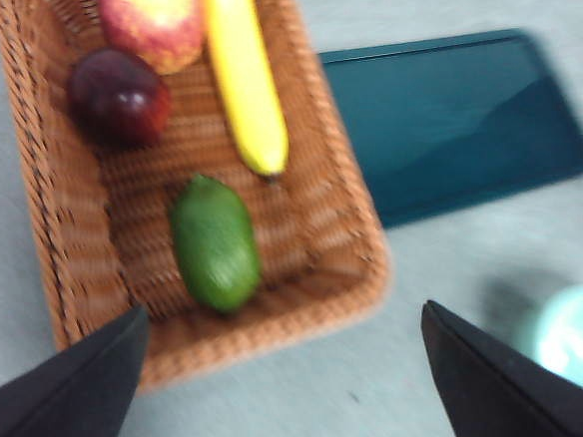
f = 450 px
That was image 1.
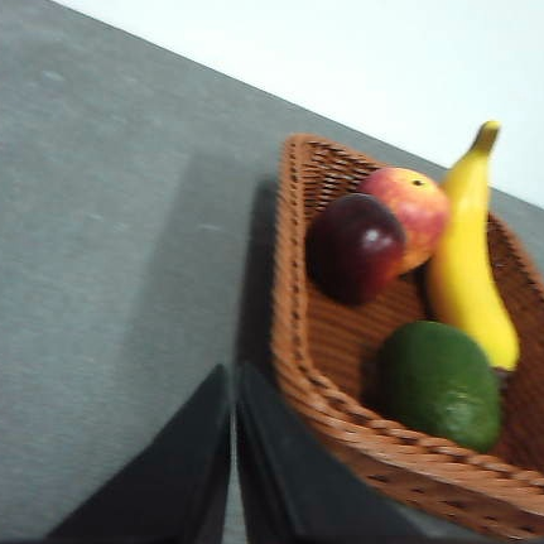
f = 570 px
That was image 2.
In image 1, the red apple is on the left.
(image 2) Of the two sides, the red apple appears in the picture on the right.
